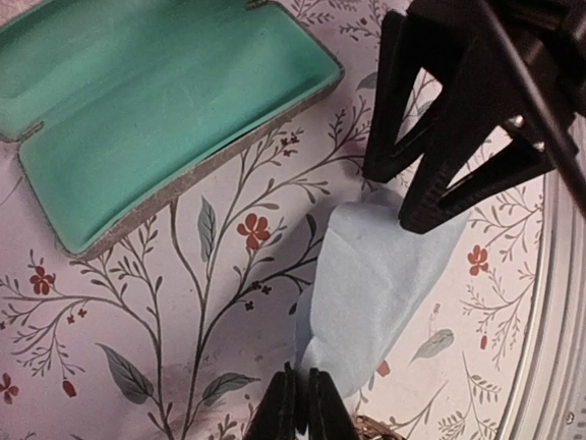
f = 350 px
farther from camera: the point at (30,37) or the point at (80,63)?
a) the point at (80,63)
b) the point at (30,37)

a)

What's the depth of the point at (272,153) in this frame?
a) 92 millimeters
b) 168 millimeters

b)

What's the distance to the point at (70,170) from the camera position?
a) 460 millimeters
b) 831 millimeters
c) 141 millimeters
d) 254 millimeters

c)

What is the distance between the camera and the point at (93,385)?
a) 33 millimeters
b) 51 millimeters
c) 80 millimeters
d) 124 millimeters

d)

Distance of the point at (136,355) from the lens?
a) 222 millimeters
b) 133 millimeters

b)

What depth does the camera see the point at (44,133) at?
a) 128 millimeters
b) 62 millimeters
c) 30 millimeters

a)

